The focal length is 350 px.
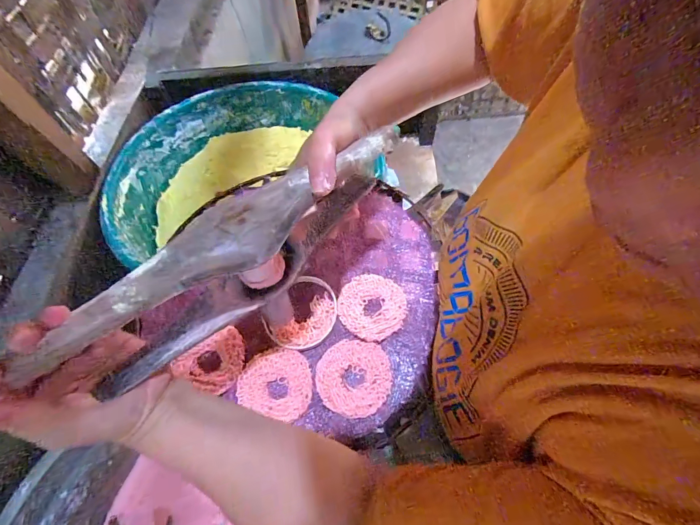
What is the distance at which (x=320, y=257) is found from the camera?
441 mm

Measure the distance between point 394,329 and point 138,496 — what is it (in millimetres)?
402

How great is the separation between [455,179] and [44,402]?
1.711 metres

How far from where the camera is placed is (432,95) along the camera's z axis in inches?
13.71

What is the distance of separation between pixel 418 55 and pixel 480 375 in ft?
0.992

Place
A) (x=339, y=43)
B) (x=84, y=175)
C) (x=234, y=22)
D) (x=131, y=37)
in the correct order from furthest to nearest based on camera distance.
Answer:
(x=234, y=22) > (x=339, y=43) > (x=131, y=37) > (x=84, y=175)

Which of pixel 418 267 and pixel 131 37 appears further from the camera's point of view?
pixel 131 37

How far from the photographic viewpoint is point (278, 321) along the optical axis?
39.8 centimetres

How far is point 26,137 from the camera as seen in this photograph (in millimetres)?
484

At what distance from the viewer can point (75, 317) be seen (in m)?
0.219

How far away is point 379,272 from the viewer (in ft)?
1.420

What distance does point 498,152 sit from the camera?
66.46 inches

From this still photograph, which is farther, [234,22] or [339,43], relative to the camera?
[234,22]

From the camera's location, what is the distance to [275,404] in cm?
36.0

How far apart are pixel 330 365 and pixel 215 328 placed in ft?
0.455

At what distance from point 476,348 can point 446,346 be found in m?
0.040

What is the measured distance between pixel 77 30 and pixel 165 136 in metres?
0.312

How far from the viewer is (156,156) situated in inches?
24.29

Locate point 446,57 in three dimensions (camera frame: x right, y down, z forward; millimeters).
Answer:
(96, -203, 342)

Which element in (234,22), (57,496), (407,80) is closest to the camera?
(407,80)

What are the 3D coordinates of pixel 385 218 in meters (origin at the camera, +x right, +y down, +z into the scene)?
(0.047, -0.059, 0.463)

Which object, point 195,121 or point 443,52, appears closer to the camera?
point 443,52

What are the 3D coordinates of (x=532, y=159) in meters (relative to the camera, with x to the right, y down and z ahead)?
(0.141, -0.080, 0.267)
